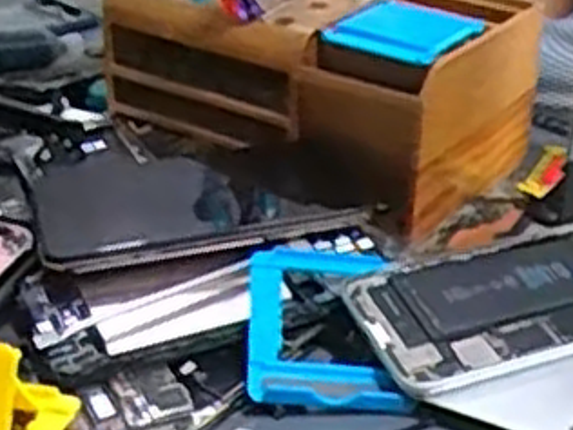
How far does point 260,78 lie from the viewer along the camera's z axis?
61.6 centimetres

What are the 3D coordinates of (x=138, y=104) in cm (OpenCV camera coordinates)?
(-8.2, -6.2, 65.3)

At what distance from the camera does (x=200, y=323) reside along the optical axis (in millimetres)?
500

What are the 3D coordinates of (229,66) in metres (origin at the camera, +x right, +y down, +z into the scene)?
(-0.030, -0.080, 0.619)

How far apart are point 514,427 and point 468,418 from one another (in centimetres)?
1.9

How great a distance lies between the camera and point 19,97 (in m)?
0.68

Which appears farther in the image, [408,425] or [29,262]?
[29,262]

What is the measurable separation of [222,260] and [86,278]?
61mm

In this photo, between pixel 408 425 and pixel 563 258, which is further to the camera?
pixel 563 258

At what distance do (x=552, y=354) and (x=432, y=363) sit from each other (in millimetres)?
52

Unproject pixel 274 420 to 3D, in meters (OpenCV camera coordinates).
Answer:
(-0.004, 0.082, 0.462)

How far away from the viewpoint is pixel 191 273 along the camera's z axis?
20.53 inches

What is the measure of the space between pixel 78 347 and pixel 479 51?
247mm

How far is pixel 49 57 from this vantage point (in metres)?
0.73

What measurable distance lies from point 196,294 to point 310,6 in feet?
0.61

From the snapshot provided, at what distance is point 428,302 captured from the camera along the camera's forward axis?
0.50 metres

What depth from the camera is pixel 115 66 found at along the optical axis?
2.117 feet

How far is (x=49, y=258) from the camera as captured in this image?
516 mm

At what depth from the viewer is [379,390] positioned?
46.6 centimetres

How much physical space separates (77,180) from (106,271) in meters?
0.09

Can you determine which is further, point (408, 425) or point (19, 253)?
point (19, 253)
